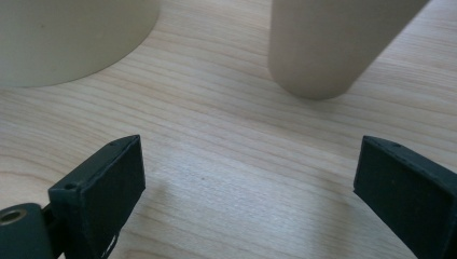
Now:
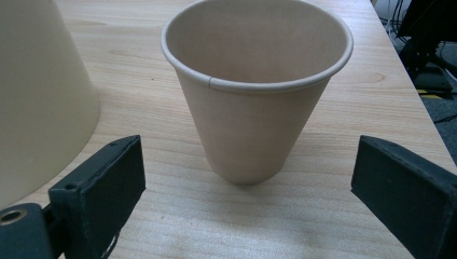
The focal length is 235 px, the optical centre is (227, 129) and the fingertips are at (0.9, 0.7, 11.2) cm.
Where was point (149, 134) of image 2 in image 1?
[209, 38]
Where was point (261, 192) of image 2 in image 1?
[323, 108]
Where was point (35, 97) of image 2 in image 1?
out of view
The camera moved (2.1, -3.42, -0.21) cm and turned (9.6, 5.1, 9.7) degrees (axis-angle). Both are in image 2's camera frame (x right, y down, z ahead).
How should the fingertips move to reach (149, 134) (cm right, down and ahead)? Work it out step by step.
In image 1: (209, 38)
Lens distortion: small
Corrected for the turn = (209, 38) rotated by (-9.6, -5.1, -9.7) degrees = (178, 86)
Parallax in y = 86 - 134 = -48 px
Pixels from centre = 86 - 129 = -43 px
Depth = (focal length × move down - pixels from centre × move ahead) / parallax = (235 × (-3.42) - (-43) × (-0.21)) / (-48) = (-803.7 - 9.03) / (-48) = -812.73 / (-48) = 16.9 cm
Right of the camera = (x - centre x) × depth / focal length = (149 - 227) × 16.9 / 235 = -5.6 cm
Down from the camera = (y - centre y) × depth / focal length = (134 - 129) × 16.9 / 235 = 0.4 cm
Offset = (right, down, depth) - fingertips = (-5.6, 0.4, 16.9) - (0.9, 0.7, 11.2) = (-6.5, -0.3, 5.7) cm
Is that point where the fingertips would close? no
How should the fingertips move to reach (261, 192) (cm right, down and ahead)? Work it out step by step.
In image 1: (323, 108)
Lens distortion: small
Corrected for the turn = (323, 108) rotated by (-9.6, -5.1, -9.7) degrees = (298, 134)
Parallax in y = 134 - 192 = -58 px
Pixels from centre = 134 - 129 = 5 px
Depth = (focal length × move down - pixels from centre × move ahead) / parallax = (235 × (-3.42) - 5 × (-0.21)) / (-58) = (-803.7 - (-1.05)) / (-58) = -802.65 / (-58) = 13.8 cm
Right of the camera = (x - centre x) × depth / focal length = (261 - 227) × 13.8 / 235 = 2.0 cm
Down from the camera = (y - centre y) × depth / focal length = (192 - 129) × 13.8 / 235 = 3.7 cm
Offset = (right, down, depth) - fingertips = (2.0, 3.7, 13.8) - (0.9, 0.7, 11.2) = (1.1, 3.0, 2.6) cm
Is that point where the fingertips would close? no
